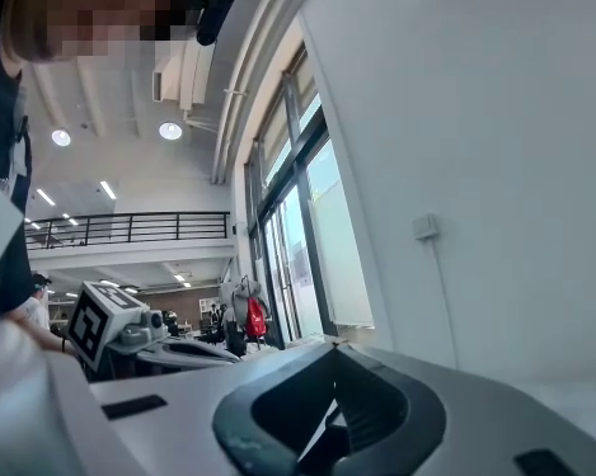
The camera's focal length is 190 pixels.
please estimate depth for the spot at (225,211)
Reply in plain English. Answer: Somewhere near 5.57 m.
Let me know whether the spot at (240,194) is farther from the camera than 2 m. Reply YES or NO. Answer: YES.
Can you tell how far the spot at (214,179) is from the camera? Reply in plain English. Answer: 5.64 m.
Of the spot at (205,193) and the spot at (512,239), is the latter farther from the camera? Reply YES or NO. Answer: NO.
